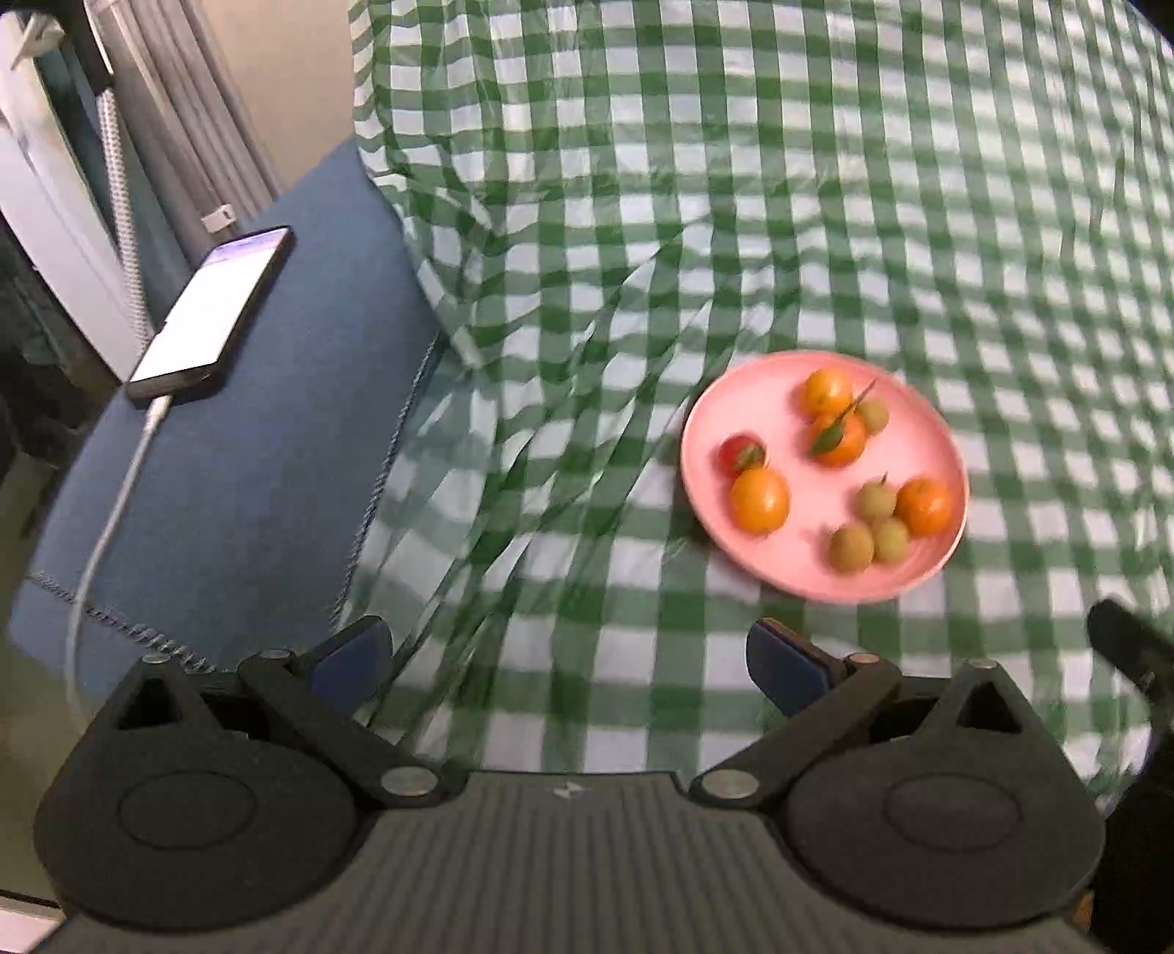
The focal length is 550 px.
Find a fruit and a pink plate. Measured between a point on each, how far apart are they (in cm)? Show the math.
Fruit: pixel (760, 494), depth ≈ 30.6 cm
Pink plate: pixel (752, 398), depth ≈ 37.1 cm
Gap across the image ≈ 7.0 cm
Depth gap = 37.1 - 30.6 = 6.5 cm
Distance = √(gap across the image² + depth gap²) = √(7.0² + 6.5²) = 9.6 cm
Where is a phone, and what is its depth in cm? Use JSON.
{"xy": [185, 362], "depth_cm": 24.1}
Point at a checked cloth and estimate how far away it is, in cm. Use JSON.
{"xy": [642, 197], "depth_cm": 50.1}
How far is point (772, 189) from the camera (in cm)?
49.1
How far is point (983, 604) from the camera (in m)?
0.264
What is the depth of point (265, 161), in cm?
74.2
